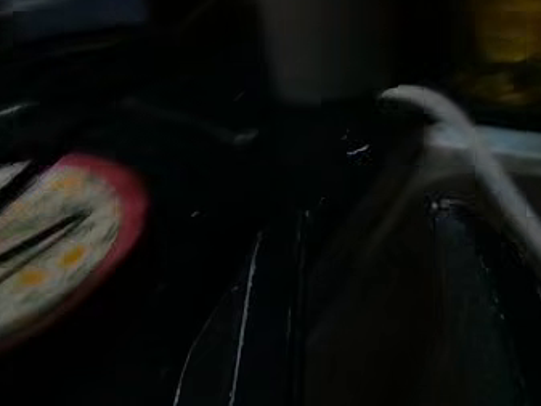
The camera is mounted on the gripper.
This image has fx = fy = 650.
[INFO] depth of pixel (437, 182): 46.3 cm.
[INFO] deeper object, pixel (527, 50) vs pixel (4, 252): Pixel (527, 50).
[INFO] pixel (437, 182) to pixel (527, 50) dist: 12.4 cm.
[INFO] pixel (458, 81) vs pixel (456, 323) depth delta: 42.0 cm.
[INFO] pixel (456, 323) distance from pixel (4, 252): 32.6 cm.
